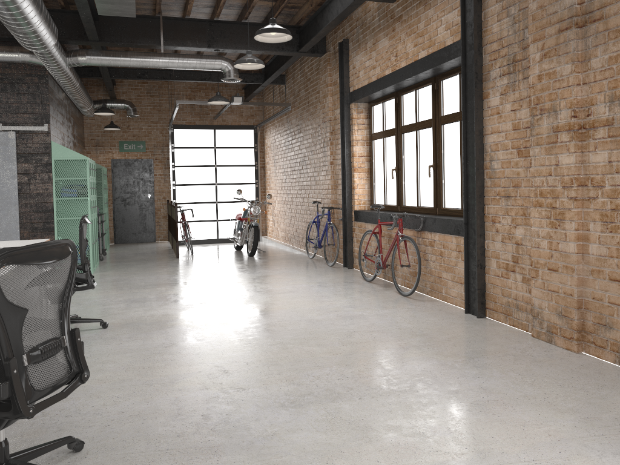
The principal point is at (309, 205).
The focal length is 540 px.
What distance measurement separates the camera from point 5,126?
26.4ft

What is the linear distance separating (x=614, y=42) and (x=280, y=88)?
9361 millimetres

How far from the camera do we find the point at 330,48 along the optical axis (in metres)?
9.06

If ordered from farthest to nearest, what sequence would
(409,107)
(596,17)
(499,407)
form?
(409,107) → (596,17) → (499,407)

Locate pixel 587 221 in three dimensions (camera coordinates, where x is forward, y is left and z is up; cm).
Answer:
(393, -203, -12)

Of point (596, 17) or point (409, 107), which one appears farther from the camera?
point (409, 107)

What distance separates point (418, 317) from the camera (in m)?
5.20

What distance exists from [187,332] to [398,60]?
13.5 feet

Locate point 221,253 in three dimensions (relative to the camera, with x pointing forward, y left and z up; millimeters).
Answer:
(11263, 1863, -1009)

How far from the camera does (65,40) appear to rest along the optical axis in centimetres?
799

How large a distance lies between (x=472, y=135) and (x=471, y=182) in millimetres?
454

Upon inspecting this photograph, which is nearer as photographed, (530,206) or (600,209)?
(600,209)

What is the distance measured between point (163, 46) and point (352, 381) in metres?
6.42

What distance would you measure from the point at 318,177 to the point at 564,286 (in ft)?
20.2

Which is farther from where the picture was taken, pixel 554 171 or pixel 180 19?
pixel 180 19

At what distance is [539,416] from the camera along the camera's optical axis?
2.93m

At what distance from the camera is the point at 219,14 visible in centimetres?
850

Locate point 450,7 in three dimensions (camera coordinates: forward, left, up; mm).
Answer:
(5542, -1449, 2044)

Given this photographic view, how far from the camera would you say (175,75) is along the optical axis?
11236 mm

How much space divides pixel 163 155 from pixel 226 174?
5.49 feet

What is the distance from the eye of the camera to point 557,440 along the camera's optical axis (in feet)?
8.73

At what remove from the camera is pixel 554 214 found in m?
4.15

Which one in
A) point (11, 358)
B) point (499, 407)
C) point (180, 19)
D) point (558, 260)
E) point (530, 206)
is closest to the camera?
point (11, 358)
